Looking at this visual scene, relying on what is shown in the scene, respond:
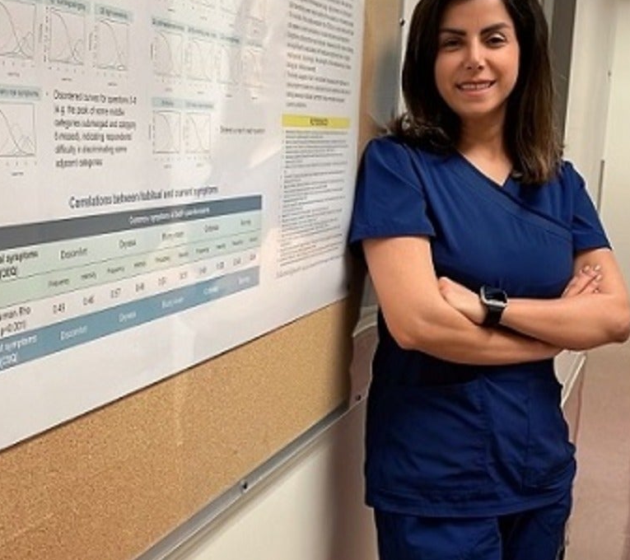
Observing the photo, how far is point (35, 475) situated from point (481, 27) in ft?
3.52

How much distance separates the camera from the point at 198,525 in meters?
1.09

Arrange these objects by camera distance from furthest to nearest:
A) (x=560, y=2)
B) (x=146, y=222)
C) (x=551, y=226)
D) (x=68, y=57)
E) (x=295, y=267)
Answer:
(x=560, y=2)
(x=551, y=226)
(x=295, y=267)
(x=146, y=222)
(x=68, y=57)

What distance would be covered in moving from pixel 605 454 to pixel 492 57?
298 centimetres

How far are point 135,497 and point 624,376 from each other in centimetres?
491

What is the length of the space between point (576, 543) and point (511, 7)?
7.28 ft

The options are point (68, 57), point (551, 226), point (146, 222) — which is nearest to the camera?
point (68, 57)

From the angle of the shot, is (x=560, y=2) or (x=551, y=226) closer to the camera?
(x=551, y=226)

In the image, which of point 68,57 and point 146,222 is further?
point 146,222

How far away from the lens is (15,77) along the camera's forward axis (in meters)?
0.70

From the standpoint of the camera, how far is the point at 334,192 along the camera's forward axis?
1.40 m

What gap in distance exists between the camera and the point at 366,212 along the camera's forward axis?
1449mm

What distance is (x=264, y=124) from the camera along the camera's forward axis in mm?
1135

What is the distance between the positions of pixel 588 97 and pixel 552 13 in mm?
923

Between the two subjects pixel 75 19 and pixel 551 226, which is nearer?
pixel 75 19

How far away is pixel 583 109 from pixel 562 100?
0.74m

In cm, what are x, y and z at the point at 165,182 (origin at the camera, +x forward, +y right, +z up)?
(92, -16, 10)

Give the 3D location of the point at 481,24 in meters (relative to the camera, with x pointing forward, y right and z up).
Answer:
(1.48, 0.29, 0.44)

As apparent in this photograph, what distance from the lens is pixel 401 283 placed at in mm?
1388

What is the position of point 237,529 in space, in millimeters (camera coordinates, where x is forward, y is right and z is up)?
(1209, -107, -344)

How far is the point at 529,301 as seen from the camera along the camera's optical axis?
144cm

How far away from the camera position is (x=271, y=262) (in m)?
1.19

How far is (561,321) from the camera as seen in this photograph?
1462 mm
